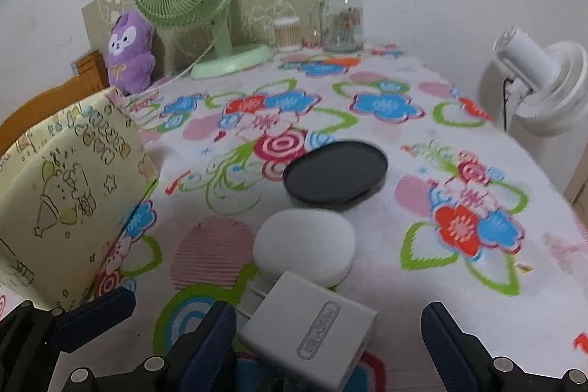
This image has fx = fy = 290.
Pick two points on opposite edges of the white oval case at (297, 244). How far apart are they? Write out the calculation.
Physical size ≈ 5.4 cm
Opposite edges: (255, 238), (354, 253)
Apparent size = √((354 - 255)² + (253 - 238)²) = 100 px
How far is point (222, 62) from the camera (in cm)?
42.8
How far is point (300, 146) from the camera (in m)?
0.23
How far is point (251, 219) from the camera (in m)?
0.18
